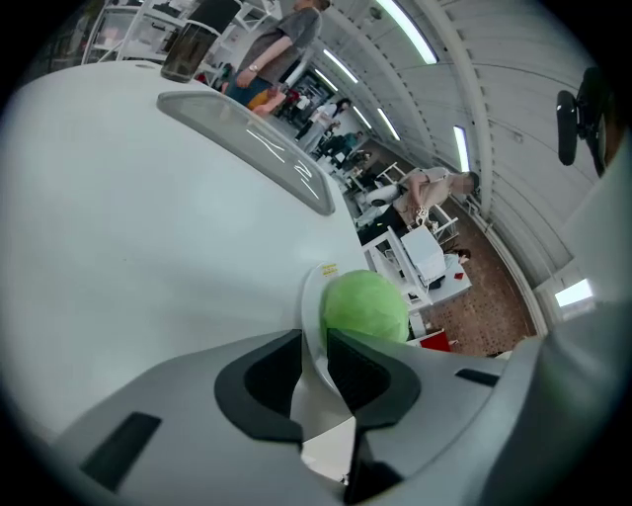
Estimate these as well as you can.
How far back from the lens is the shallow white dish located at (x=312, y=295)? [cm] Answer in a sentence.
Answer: Seen from the camera, the shallow white dish located at (x=312, y=295) lies at a depth of 12.9 centimetres.
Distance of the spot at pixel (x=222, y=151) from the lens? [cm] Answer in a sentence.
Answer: From the lens, the spot at pixel (x=222, y=151) is about 14.9 centimetres away.
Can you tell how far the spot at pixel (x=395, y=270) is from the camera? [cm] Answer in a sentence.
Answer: The estimated depth of the spot at pixel (x=395, y=270) from the camera is 145.3 centimetres.
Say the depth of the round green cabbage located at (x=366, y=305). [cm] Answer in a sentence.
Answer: The camera sees the round green cabbage located at (x=366, y=305) at a depth of 10.3 centimetres.
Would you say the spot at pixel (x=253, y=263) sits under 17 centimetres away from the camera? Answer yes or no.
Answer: Yes
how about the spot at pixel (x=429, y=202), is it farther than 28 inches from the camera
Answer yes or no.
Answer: Yes
